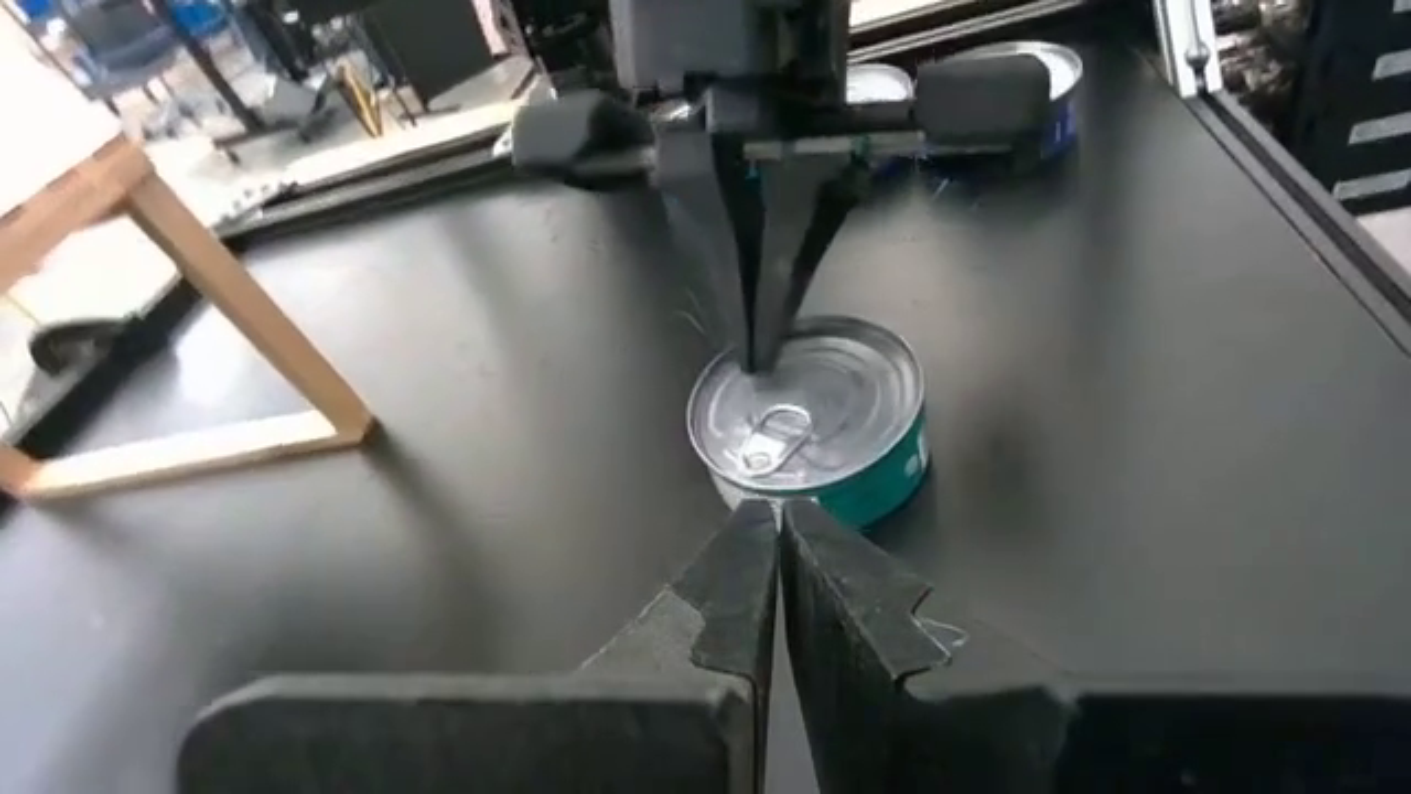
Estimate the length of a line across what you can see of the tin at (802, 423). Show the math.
True size ~ 8.2 cm
Edge pixels: (688, 423), (922, 423)
Size in the image = 922 - 688 = 234 px
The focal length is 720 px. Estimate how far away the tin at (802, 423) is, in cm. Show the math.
Distance from the camera = focal length * true size / size in the image = 720 * 8.2 / 234 = 25.2 cm
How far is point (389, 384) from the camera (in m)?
0.408
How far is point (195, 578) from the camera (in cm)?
34.1
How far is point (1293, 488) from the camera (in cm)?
21.7
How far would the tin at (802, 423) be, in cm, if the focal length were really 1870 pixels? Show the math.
Distance from the camera = focal length * true size / size in the image = 1870 * 8.2 / 234 = 65.5 cm
